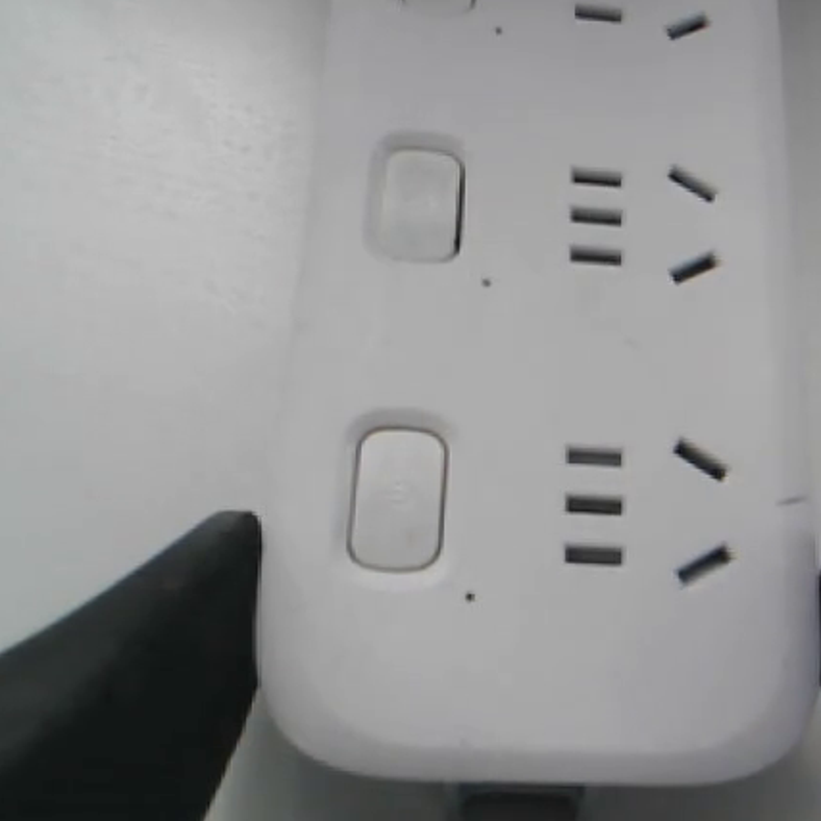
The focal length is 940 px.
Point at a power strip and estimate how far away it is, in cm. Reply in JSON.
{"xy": [541, 573], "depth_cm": 11.3}
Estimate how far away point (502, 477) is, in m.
0.116
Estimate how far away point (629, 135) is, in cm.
13.3
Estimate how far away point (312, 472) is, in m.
0.114
